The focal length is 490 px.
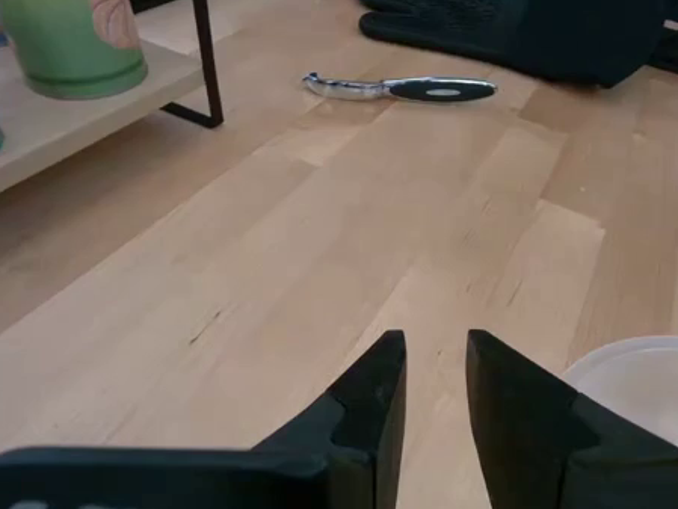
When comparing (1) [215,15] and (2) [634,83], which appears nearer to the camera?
(2) [634,83]

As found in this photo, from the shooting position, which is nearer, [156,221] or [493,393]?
[493,393]

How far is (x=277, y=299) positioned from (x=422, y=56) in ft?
1.088

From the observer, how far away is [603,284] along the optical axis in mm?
268

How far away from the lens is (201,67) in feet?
1.096

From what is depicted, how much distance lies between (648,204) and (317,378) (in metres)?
0.265

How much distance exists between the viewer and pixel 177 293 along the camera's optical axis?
0.832 feet

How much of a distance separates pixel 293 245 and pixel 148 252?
77mm

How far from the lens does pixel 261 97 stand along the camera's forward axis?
1.322 ft

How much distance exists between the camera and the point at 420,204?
313 mm

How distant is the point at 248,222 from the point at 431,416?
154mm

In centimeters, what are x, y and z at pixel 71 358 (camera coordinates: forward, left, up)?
(22.6, 11.7, -4.6)

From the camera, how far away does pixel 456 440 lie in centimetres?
20.1

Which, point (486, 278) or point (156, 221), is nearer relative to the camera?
point (486, 278)

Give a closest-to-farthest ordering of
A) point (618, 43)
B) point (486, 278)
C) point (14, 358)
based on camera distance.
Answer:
point (14, 358) < point (486, 278) < point (618, 43)

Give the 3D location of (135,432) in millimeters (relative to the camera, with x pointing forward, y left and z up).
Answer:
(202, 81, -71)

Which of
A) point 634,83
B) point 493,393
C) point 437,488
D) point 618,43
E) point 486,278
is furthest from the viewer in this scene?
point 634,83

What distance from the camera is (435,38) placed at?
482mm

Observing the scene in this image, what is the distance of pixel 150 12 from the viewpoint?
0.513 meters

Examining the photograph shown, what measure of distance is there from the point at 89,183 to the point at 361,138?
0.182 m

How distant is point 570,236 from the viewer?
296mm

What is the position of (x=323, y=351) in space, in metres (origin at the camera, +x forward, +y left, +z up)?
(0.232, 0.007, -0.046)
